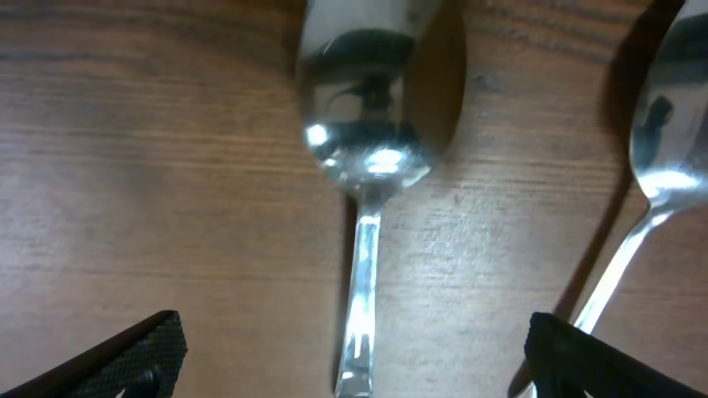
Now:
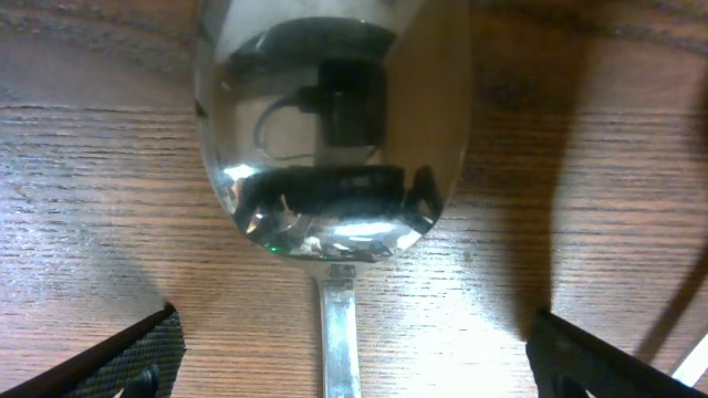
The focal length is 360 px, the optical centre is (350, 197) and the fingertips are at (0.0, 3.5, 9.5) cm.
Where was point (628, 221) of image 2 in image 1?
[563, 174]
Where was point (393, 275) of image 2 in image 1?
[403, 213]
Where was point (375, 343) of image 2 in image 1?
[386, 269]
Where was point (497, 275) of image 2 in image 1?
[476, 214]
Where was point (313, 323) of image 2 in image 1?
[342, 252]
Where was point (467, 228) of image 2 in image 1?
[457, 177]
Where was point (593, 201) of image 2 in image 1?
[541, 159]
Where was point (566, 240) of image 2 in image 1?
[523, 188]
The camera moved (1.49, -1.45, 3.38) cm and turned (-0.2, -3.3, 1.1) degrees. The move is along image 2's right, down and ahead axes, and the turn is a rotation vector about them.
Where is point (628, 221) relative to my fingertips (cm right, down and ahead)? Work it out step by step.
In image 1: (563, 174)
Lens distortion: small
Without the rotation = (563, 174) rotated by (0.2, 3.3, -1.1) degrees = (592, 167)
Parallax in y = 167 - 221 = -54 px
Pixels from centre = 167 - 197 = -30 px
Depth = (focal length * move down - pixels from centre * move ahead) / parallax = (360 * (-1.45) - (-30) * 3.38) / (-54) = (-522 - (-101.4)) / (-54) = -420.6 / (-54) = 7.8 cm
Right of the camera = (x - centre x) * depth / focal length = (628 - 350) * 7.8 / 360 = 6.0 cm
Down from the camera = (y - centre y) * depth / focal length = (221 - 197) * 7.8 / 360 = 0.5 cm
From the fingertips = (right, down, depth) - fingertips = (6.0, 0.5, 7.8) - (0.0, 3.5, 9.5) = (6.0, -3.0, -1.7) cm
Is that point where the fingertips would close? no
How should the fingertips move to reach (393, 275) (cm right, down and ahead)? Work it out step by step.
In image 1: (403, 213)
Lens distortion: small
Without the rotation = (403, 213) rotated by (0.2, 3.3, -1.1) degrees = (425, 211)
Parallax in y = 211 - 275 = -64 px
Pixels from centre = 211 - 197 = 14 px
Depth = (focal length * move down - pixels from centre * move ahead) / parallax = (360 * (-1.45) - 14 * 3.38) / (-64) = (-522 - 47.32) / (-64) = -569.32 / (-64) = 8.9 cm
Right of the camera = (x - centre x) * depth / focal length = (393 - 350) * 8.9 / 360 = 1.1 cm
Down from the camera = (y - centre y) * depth / focal length = (275 - 197) * 8.9 / 360 = 1.9 cm
From the fingertips = (right, down, depth) - fingertips = (1.1, 1.9, 8.9) - (0.0, 3.5, 9.5) = (1.1, -1.6, -0.6) cm
Is that point where the fingertips would close? maybe
